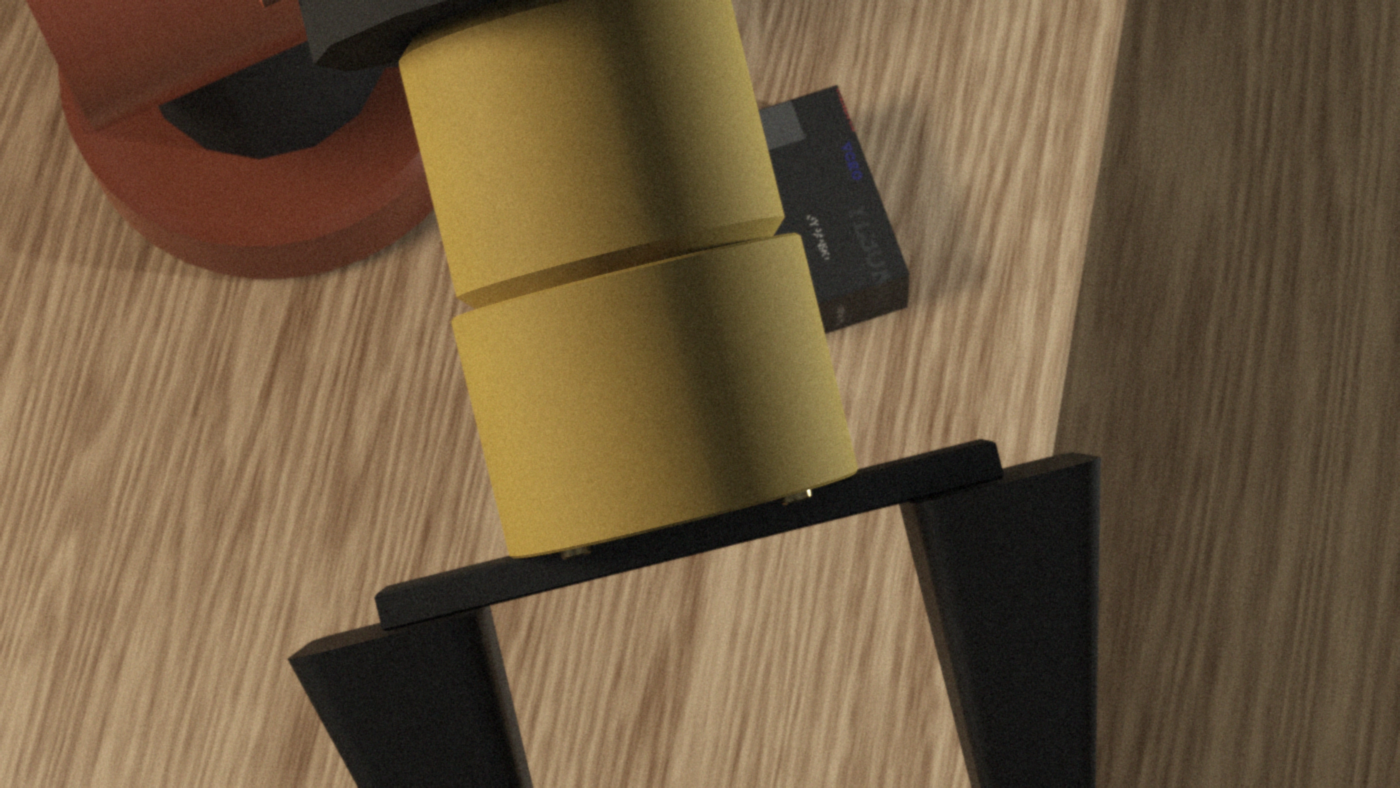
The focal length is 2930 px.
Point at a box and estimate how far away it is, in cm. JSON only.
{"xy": [834, 209], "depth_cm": 88.8}
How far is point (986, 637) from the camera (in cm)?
44.0
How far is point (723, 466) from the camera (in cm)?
42.8
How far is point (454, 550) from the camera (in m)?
0.889
